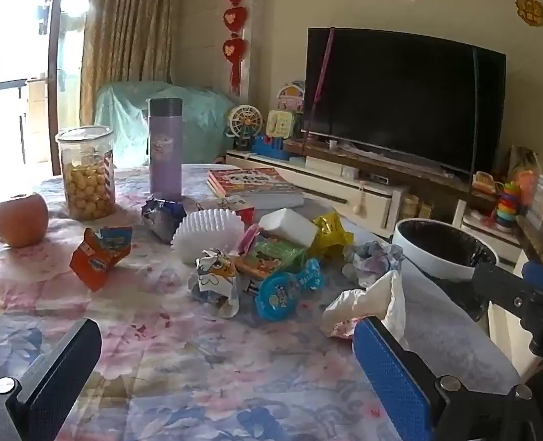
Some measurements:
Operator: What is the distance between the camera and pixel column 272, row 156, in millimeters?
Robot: Approximately 1962 mm.
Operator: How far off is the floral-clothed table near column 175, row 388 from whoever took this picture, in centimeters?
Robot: Approximately 24.0 cm.
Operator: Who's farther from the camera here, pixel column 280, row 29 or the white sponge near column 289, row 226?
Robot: Pixel column 280, row 29.
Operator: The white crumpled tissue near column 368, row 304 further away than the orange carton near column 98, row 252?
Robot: No.
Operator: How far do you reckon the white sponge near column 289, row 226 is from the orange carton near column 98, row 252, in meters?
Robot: Approximately 0.267 m.
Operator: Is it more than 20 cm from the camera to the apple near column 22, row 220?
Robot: Yes.
